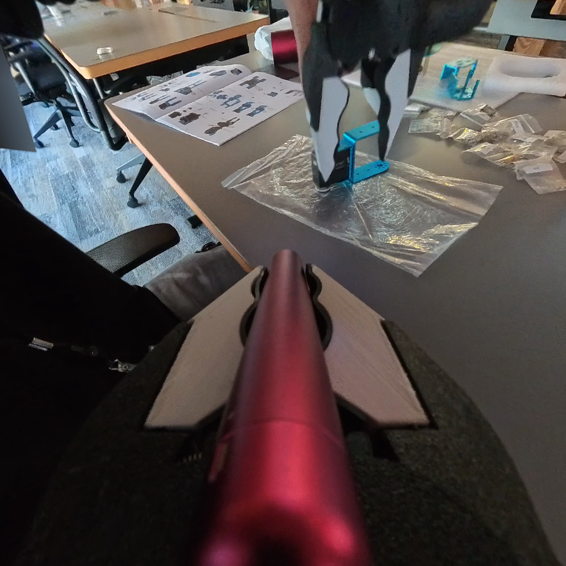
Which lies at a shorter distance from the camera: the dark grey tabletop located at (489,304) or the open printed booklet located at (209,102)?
Pretty sure it's the dark grey tabletop.
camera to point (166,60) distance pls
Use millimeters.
I'd estimate 1072 mm.
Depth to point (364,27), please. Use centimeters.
Around 20.3 cm.
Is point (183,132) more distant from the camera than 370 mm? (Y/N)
Y
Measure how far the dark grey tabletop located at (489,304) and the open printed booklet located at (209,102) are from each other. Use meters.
Estimated: 0.635 m.
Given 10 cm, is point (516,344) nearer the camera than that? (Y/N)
N
